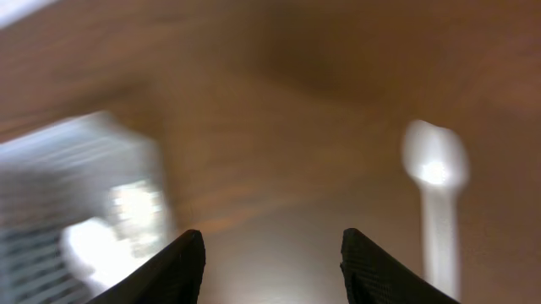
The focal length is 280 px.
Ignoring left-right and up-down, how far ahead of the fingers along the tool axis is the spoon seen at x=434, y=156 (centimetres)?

16.7 cm

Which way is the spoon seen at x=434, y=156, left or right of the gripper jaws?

right

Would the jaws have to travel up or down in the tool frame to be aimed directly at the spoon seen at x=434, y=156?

down

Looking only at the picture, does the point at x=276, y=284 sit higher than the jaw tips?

no

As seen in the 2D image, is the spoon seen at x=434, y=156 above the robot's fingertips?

yes

